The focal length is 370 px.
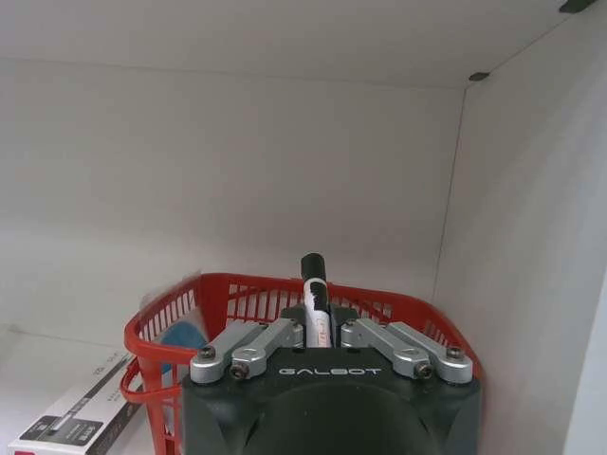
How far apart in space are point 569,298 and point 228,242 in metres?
0.32

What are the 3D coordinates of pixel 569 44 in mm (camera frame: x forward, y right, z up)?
(193, 142, 98)

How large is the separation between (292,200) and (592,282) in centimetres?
28.2

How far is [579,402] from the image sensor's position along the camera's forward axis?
157mm

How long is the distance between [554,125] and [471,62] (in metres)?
0.11

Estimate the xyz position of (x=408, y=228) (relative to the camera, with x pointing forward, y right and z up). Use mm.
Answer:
(392, 116, 2)

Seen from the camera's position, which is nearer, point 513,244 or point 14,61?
point 513,244

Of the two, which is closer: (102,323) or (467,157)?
(467,157)

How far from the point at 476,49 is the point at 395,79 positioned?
9.8cm

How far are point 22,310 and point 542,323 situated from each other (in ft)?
1.78

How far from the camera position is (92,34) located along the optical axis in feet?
0.97

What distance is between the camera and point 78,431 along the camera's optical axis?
0.28 metres

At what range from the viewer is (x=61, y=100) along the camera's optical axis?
16.24 inches

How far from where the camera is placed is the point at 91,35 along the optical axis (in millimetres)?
300

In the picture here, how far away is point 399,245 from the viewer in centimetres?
39.5

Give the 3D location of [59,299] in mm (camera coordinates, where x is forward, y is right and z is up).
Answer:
(450, -292, -84)

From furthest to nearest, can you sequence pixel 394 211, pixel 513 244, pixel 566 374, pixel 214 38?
pixel 394 211
pixel 214 38
pixel 513 244
pixel 566 374

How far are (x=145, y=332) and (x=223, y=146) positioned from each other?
20.8cm

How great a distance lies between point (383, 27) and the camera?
9.05 inches

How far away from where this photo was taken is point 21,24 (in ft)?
0.95

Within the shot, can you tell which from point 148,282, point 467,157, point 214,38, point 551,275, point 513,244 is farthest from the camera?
point 148,282

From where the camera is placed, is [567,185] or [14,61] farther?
[14,61]

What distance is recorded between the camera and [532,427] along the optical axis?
187mm
